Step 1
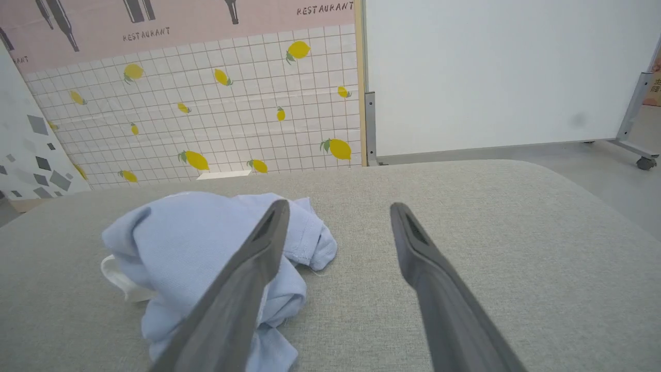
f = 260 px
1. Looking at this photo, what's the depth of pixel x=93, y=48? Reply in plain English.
The camera is 82.7cm from pixel x=93, y=48.
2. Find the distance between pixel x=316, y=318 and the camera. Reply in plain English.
I'd estimate 22.2cm.
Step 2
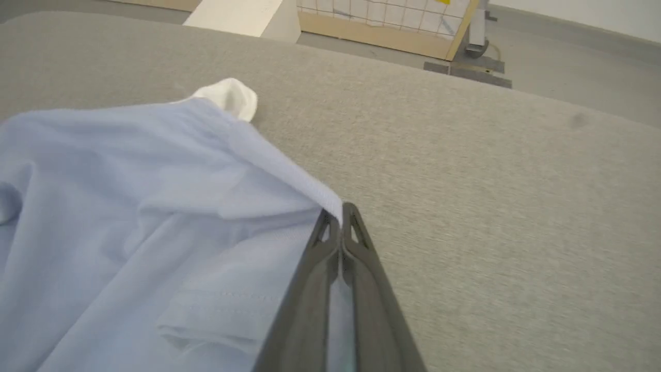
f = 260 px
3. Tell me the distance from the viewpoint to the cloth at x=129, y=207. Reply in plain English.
18.4cm or so.
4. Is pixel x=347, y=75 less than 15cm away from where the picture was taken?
No
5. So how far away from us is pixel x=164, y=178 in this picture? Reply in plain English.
Pixel x=164, y=178 sits about 18.4cm away.
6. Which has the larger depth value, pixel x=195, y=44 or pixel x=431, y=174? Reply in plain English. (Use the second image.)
Pixel x=195, y=44, by depth.
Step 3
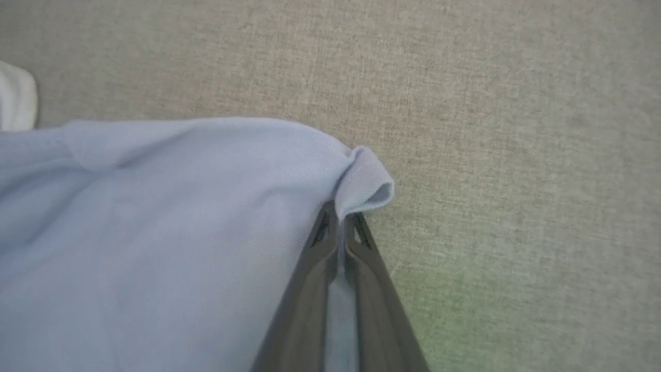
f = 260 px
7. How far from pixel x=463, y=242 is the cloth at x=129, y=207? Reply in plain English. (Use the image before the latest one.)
Straight line: 24.7cm.
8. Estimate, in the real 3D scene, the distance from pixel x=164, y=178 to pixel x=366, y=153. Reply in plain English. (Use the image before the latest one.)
The distance is about 15.7cm.
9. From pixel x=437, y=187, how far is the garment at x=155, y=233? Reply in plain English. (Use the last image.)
They're about 11.1cm apart.
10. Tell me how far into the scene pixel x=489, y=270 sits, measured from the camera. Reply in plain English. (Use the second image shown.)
About 17.6cm.
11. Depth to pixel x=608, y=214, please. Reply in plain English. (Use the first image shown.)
31.1cm from the camera.
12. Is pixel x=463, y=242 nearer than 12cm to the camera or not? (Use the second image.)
No
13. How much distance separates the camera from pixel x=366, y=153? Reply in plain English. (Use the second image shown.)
It's about 21.6cm away.
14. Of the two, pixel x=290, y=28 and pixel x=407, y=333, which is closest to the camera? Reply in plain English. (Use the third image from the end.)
That's pixel x=407, y=333.
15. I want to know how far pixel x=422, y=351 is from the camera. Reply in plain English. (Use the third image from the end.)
I'd say 19.0cm.
